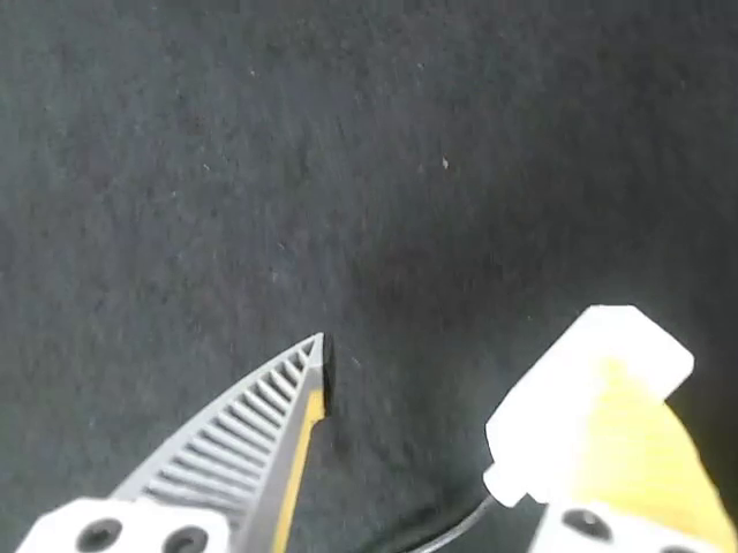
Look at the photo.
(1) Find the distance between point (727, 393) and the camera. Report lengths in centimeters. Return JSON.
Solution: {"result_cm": 14.0}
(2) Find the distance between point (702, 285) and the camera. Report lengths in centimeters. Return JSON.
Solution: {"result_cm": 13.9}
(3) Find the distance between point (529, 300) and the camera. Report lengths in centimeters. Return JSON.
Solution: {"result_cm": 14.3}
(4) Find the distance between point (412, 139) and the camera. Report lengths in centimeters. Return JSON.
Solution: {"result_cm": 14.5}
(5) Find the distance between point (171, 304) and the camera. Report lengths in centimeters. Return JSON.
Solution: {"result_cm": 15.3}
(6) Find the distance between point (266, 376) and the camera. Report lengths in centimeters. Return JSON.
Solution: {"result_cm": 10.9}
